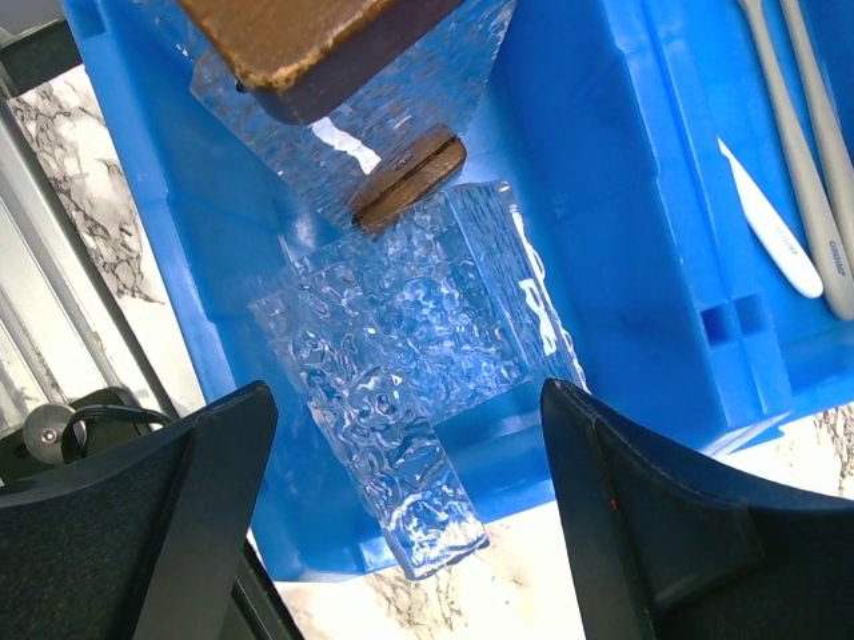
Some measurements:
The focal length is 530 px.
Operator: Do you know how far the fingertips are from the blue bin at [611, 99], in cm?
Robot: 10.7 centimetres.
